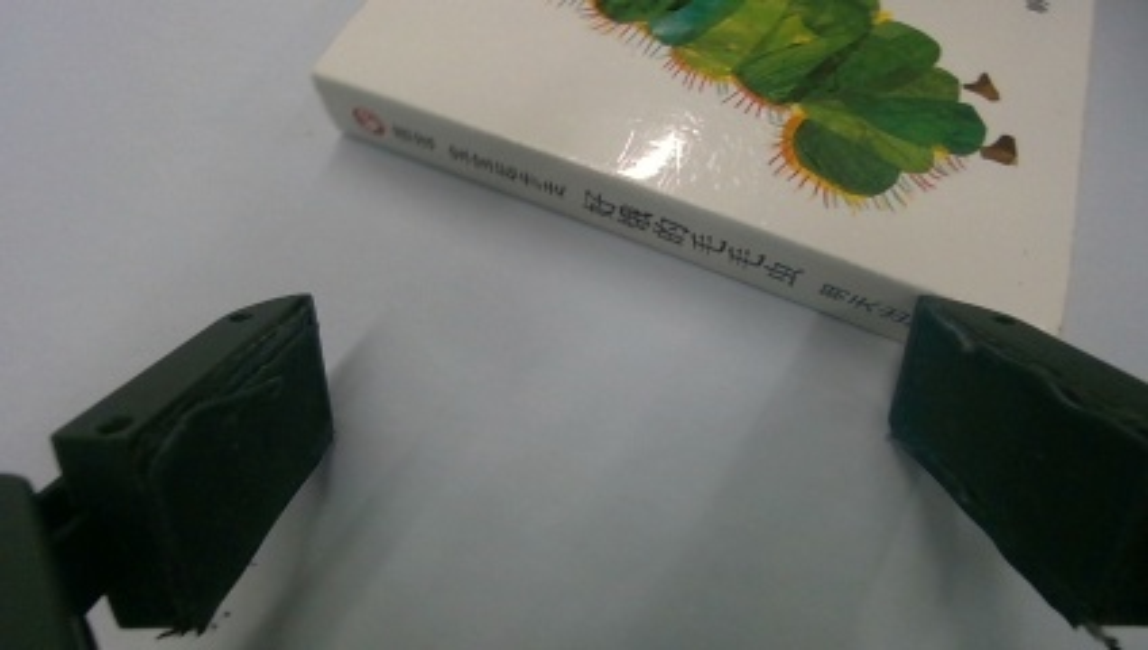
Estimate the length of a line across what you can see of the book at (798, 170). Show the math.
Real size ≈ 11.0 cm
Opposite edges: (445, 170), (1078, 170)
Size in the image = 1078 − 445 = 633 px
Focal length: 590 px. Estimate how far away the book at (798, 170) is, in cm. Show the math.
Depth = focal length × real size / size in the image = 590 × 11.0 / 633 = 10.3 cm
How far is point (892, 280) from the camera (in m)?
0.088
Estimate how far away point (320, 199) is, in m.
0.112
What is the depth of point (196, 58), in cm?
12.7
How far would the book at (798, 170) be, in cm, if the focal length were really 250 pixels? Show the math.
Depth = focal length × real size / size in the image = 250 × 11.0 / 633 = 4.3 cm
